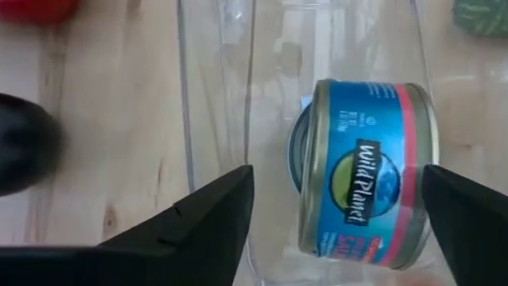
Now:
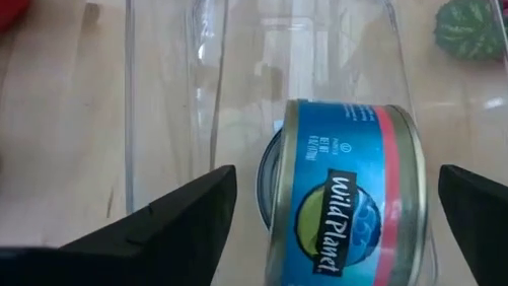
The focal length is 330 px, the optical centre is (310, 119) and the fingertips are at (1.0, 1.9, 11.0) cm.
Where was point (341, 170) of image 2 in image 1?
[367, 139]
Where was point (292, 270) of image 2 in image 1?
[327, 220]
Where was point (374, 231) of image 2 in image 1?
[395, 189]
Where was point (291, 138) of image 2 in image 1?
[324, 113]
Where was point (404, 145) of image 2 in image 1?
[420, 118]
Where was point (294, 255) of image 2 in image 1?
[328, 208]
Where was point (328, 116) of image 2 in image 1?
[354, 94]
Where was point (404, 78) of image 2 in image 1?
[421, 54]
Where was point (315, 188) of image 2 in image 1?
[346, 154]
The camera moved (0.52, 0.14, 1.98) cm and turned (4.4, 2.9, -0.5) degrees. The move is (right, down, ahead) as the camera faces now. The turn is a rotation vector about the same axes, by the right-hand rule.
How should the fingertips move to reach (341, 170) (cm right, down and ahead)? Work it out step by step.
Same point in image 1: (367, 139)
Lens distortion: small
Corrected for the turn = (367, 139) rotated by (-4.4, -2.9, 0.5) degrees = (350, 165)
Disparity in x = 350 - 341 = 9 px, too small to triangulate
Depth ≈ 9.9 cm
Right of the camera = (x - centre x) × depth / focal length = (341 - 310) × 9.9 / 330 = 0.9 cm
Down from the camera = (y - centre y) × depth / focal length = (170 - 119) × 9.9 / 330 = 1.5 cm
Offset = (right, down, depth) - fingertips = (0.9, 1.5, 9.9) - (1.0, 1.9, 11.0) = (-0.1, -0.4, -1.1) cm
Between the fingers? yes
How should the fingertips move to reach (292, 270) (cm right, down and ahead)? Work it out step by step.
Same point in image 1: (327, 220)
Lens distortion: small
Corrected for the turn = (327, 220) rotated by (-4.4, -2.9, 0.5) degrees = (309, 248)
Disparity in y = 248 - 270 = -22 px
Pixels from centre = 248 - 119 = 129 px
Depth = (focal length × move down - pixels from centre × move ahead) / disparity = (330 × 0.14 - 129 × 1.98) / (-22) = (46.2 - 255.42) / (-22) = -209.22 / (-22) = 9.5 cm
Right of the camera = (x - centre x) × depth / focal length = (292 - 310) × 9.5 / 330 = -0.5 cm
Down from the camera = (y - centre y) × depth / focal length = (270 - 119) × 9.5 / 330 = 4.3 cm
Offset = (right, down, depth) - fingertips = (-0.5, 4.3, 9.5) - (1.0, 1.9, 11.0) = (-1.5, 2.4, -1.5) cm
Between the fingers? no
